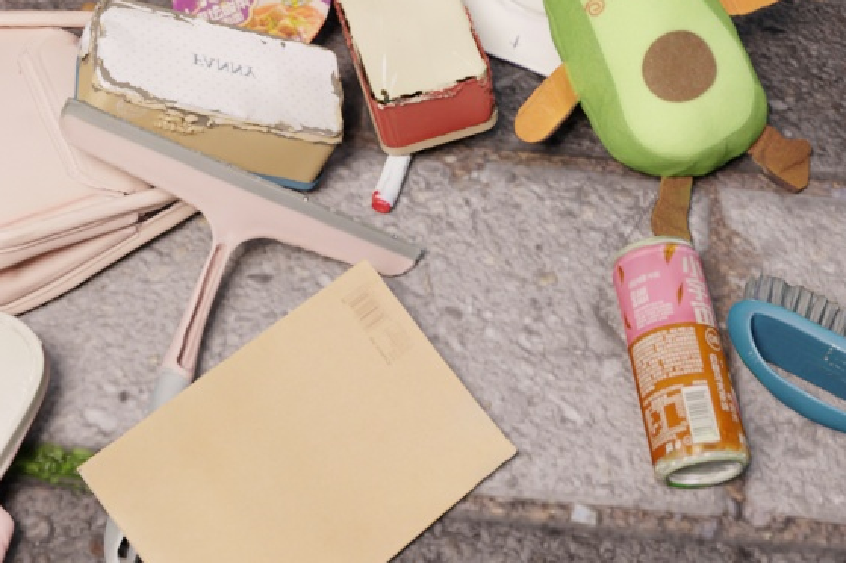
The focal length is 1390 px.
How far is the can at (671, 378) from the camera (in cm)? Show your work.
Edge pixels: (651, 237), (709, 487)
Real size ≈ 15.8 cm
Apparent size = √((709 − 651)² + (487 − 237)²) = 257 px
Distance = focal length × real size ÷ apparent size = 1390 × 15.8 ÷ 257 = 85.5 cm
